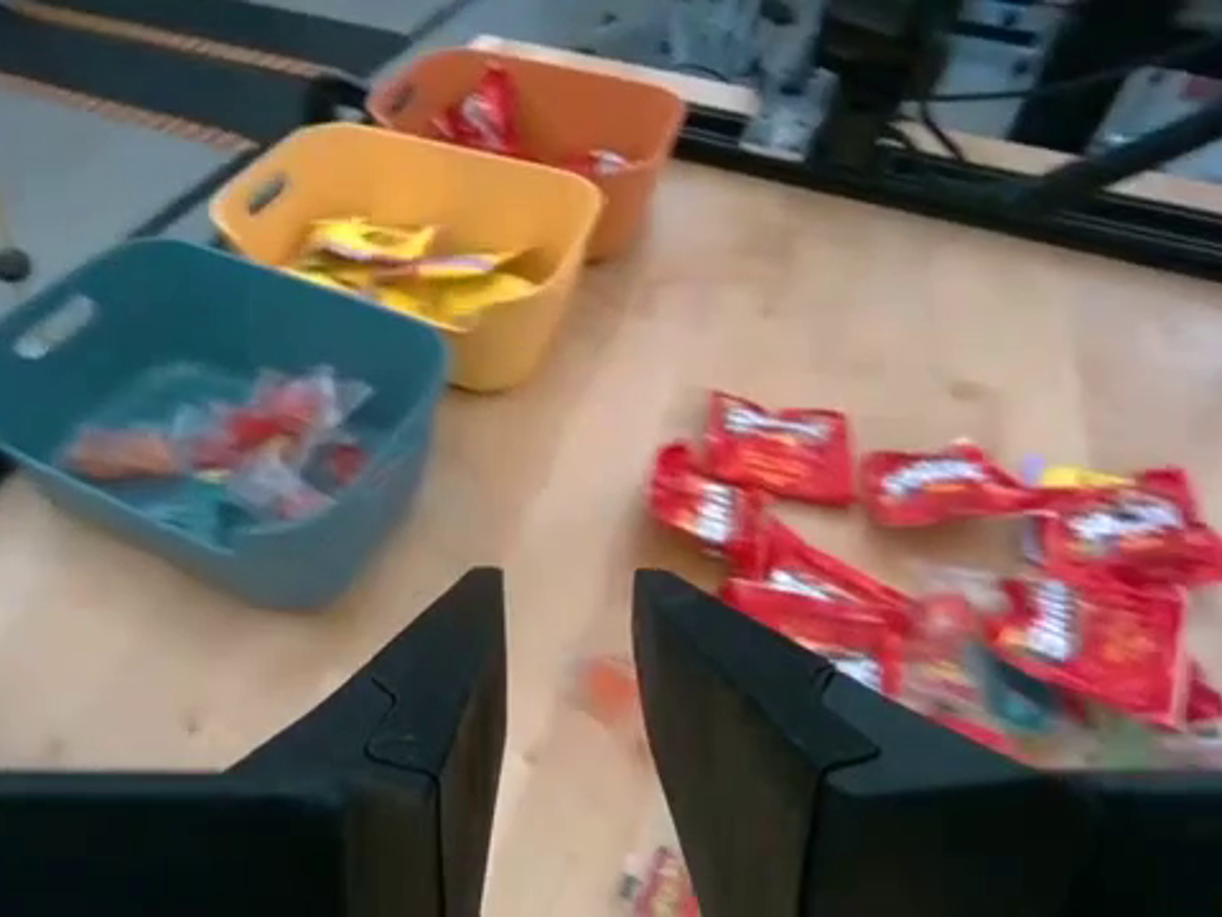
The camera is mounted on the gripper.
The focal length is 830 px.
Approaching the candy @ (775, 449) to sweep it apart from the yellow packet @ (355, 240): come at it from the right or left, in camera terms?
left
Held up as a printed transparency and seen from its reverse side, which side of the candy @ (775, 449) would the yellow packet @ (355, 240) be on, right or left?
right
